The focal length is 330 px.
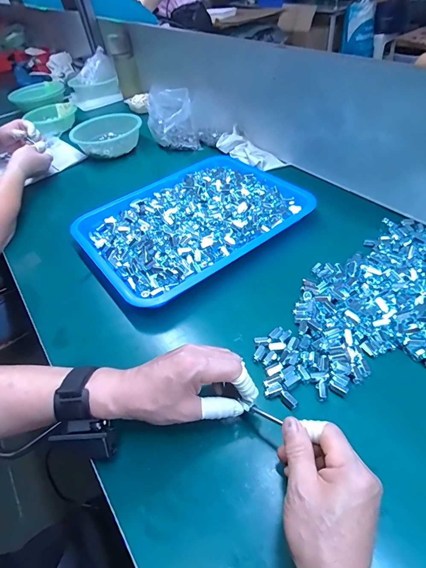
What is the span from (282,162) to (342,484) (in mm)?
673

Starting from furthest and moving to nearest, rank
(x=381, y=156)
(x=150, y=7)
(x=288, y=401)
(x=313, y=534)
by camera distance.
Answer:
(x=150, y=7) > (x=381, y=156) > (x=288, y=401) > (x=313, y=534)

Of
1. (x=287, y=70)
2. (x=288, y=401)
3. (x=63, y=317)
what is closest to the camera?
(x=288, y=401)

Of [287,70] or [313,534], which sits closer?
[313,534]

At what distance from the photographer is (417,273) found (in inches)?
18.45

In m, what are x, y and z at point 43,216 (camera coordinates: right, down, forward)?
(-0.400, -0.160, 0.789)

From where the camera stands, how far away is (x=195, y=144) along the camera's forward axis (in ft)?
2.87

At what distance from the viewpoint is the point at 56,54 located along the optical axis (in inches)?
59.73

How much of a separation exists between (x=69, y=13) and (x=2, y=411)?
1695 millimetres

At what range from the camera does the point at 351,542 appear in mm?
242

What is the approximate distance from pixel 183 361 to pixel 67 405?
0.408 feet

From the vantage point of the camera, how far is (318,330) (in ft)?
1.43

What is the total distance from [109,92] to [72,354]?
3.642 ft

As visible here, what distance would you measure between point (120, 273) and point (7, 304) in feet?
1.52

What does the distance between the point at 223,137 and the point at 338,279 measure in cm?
53.4

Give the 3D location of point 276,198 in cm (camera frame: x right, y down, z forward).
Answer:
(11.9, -15.9, 62.4)

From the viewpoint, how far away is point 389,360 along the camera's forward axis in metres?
0.40

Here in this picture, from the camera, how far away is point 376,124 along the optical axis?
0.58 metres

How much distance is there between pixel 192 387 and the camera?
0.33 metres

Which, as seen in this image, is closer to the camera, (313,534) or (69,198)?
(313,534)

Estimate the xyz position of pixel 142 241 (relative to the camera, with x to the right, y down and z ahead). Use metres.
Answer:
(-0.119, -0.072, 0.563)

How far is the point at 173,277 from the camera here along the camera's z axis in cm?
50.8

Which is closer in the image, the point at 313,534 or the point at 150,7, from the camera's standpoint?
the point at 313,534
